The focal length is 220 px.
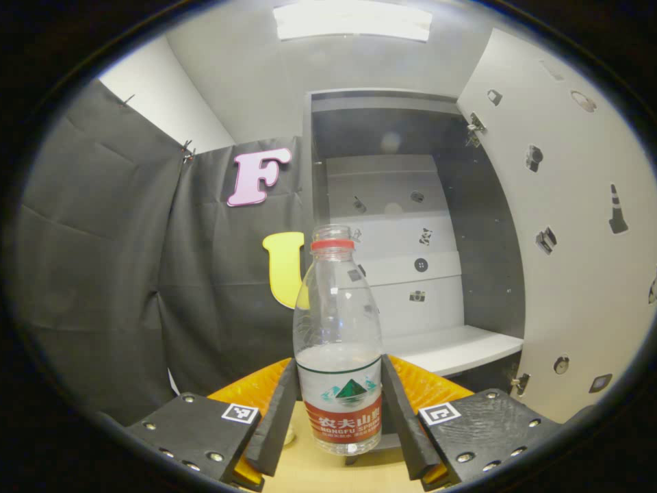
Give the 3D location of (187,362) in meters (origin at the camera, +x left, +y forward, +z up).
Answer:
(0.569, 0.617, -0.516)

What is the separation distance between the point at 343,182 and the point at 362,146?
137 millimetres

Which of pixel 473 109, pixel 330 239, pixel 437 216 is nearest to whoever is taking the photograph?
pixel 330 239

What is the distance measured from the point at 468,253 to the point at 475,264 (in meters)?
0.044

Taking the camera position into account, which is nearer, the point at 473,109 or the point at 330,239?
the point at 330,239

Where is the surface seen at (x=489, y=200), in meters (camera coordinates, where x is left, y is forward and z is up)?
(-0.328, 0.349, 0.110)

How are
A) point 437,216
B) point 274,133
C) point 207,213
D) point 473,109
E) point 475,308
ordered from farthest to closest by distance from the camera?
1. point 274,133
2. point 207,213
3. point 437,216
4. point 475,308
5. point 473,109

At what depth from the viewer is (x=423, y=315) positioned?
1.661 ft

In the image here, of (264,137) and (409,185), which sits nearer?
(409,185)

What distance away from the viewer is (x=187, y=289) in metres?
0.693

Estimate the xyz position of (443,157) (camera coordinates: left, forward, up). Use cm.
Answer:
(-33.3, 52.6, 29.7)

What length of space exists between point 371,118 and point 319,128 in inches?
4.97

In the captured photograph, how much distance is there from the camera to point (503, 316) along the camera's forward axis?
31.5cm

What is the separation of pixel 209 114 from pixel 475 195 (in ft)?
7.689

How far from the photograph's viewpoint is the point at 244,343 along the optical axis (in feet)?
2.084

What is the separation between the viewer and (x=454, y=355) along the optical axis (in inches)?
11.78

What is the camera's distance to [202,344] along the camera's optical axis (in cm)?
64.0

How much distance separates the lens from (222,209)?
816mm

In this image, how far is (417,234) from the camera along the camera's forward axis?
0.551m

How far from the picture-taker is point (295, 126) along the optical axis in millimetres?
2058

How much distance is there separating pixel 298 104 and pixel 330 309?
2293 mm

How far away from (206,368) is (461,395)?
89.1cm

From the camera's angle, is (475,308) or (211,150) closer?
(475,308)
